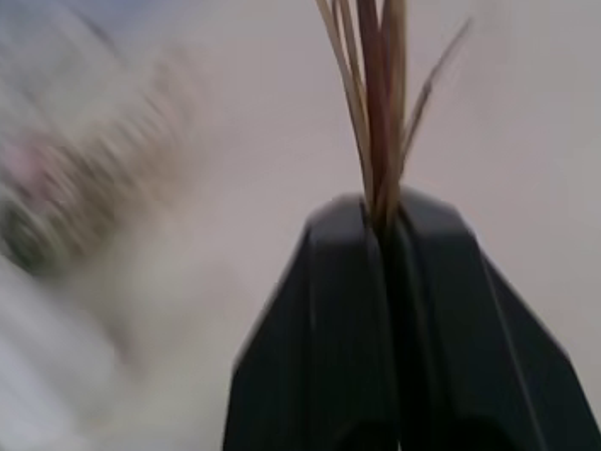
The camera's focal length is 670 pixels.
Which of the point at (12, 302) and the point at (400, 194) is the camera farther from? the point at (12, 302)
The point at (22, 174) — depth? 482 mm
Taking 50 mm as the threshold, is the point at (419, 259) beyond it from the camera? yes
